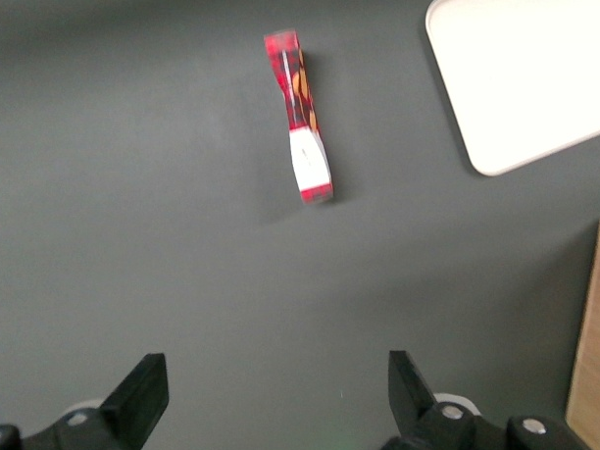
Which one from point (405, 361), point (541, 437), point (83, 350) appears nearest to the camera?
point (541, 437)

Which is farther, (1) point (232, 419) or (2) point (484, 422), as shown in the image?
(1) point (232, 419)

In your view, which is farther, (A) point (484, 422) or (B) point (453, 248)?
(B) point (453, 248)

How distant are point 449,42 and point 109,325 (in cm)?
70.5

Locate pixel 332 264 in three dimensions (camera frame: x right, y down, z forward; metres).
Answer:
(0.053, 0.064, 0.615)

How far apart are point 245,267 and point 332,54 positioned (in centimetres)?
35.3

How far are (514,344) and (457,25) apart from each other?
0.512 metres

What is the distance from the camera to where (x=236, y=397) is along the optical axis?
0.661 metres

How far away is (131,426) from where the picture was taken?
118 millimetres

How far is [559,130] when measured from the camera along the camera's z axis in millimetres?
566

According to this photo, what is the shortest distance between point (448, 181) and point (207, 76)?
0.401 meters

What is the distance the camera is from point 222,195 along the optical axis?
1.982 ft

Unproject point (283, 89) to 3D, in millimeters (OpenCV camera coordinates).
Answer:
(-21, -178, 503)

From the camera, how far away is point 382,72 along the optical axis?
565mm

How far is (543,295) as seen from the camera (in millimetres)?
611

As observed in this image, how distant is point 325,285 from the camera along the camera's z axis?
62.1 centimetres

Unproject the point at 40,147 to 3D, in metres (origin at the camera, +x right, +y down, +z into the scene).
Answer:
(-0.410, -0.122, 0.602)

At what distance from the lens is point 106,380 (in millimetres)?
666

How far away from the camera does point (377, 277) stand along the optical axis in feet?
2.021

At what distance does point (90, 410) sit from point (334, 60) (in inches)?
21.89

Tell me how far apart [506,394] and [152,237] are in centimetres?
65.4

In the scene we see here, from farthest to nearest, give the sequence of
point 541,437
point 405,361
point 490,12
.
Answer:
point 490,12 > point 405,361 > point 541,437

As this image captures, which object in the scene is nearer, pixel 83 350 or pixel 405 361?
pixel 405 361
